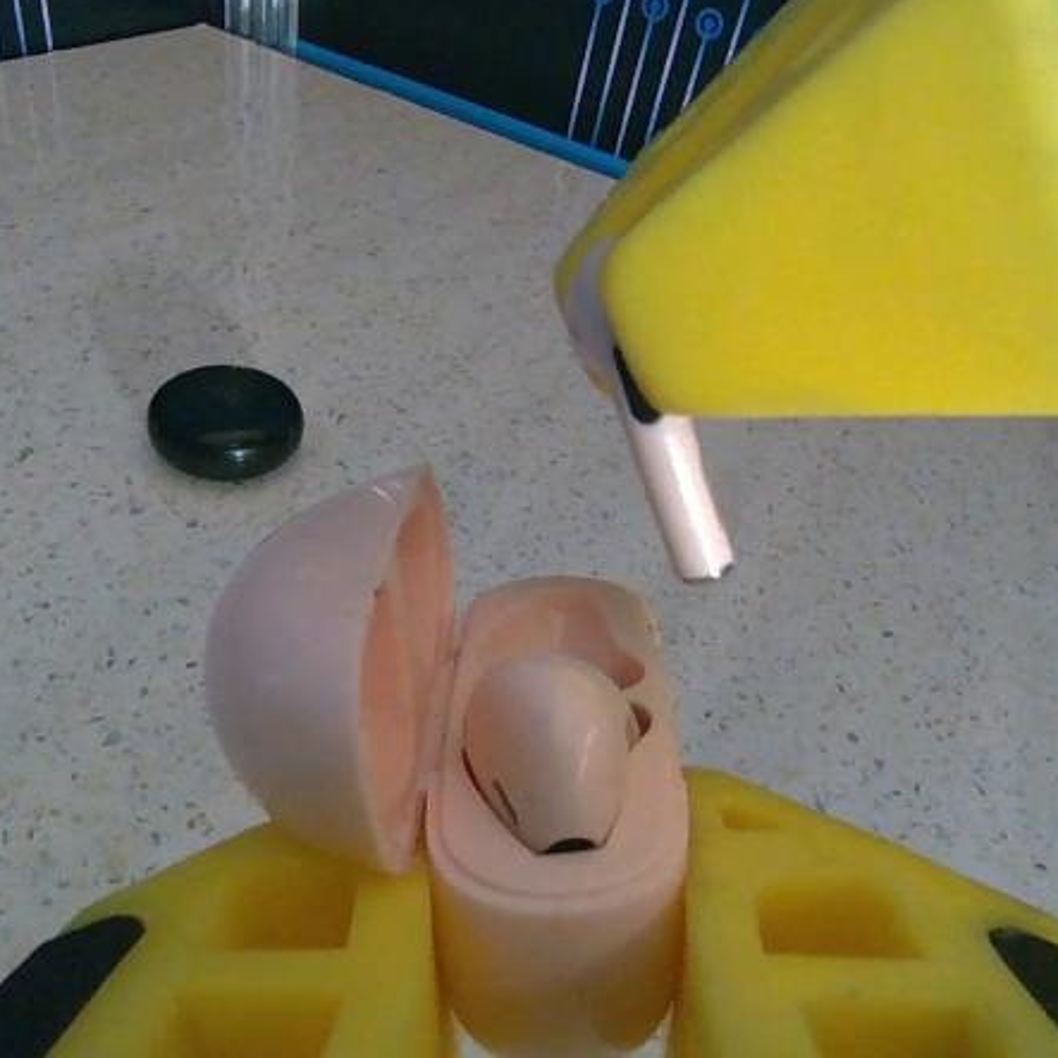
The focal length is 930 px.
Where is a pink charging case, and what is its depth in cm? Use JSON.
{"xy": [550, 942], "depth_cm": 6.3}
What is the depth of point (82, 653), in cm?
24.2
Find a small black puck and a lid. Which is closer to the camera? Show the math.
Small black puck: pixel (228, 419), depth ≈ 29.8 cm
Lid: pixel (323, 665), depth ≈ 6.2 cm
Compare the depths: 6.2 < 29.8
Answer: lid
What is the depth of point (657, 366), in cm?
7.5
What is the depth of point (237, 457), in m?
0.293
